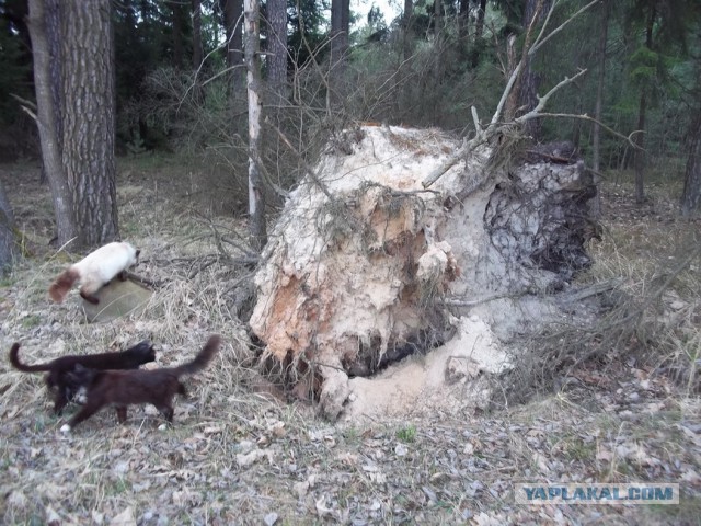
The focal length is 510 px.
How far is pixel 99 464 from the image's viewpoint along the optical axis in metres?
3.18

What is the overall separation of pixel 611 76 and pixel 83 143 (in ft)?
43.0

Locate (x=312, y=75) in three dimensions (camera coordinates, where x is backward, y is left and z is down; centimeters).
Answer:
(-831, 62, -308)

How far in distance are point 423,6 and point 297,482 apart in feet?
51.2

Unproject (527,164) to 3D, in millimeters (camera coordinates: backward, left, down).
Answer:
(-5770, -2015, -1117)

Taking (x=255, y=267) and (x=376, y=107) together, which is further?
(x=376, y=107)

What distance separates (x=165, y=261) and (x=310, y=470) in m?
3.89

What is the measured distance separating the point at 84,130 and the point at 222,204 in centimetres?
333

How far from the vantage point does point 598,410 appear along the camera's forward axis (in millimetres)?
4270

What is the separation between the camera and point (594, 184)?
5.86m

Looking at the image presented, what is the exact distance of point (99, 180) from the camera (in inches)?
277

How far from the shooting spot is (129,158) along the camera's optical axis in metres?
15.8

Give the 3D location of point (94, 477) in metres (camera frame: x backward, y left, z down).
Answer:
(-3.05, 1.54, 1.29)

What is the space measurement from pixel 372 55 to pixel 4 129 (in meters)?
11.2

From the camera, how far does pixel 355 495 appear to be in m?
3.17

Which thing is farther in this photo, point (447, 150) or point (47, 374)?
point (447, 150)

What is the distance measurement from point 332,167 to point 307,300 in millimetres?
1605

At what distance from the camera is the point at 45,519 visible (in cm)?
274

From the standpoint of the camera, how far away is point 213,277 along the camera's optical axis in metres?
5.80

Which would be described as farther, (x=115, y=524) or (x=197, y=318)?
(x=197, y=318)

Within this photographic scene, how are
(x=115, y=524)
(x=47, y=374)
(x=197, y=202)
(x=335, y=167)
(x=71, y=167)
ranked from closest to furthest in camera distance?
(x=115, y=524)
(x=47, y=374)
(x=335, y=167)
(x=71, y=167)
(x=197, y=202)

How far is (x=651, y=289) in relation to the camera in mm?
5211

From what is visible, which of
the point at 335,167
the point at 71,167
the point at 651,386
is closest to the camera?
the point at 651,386
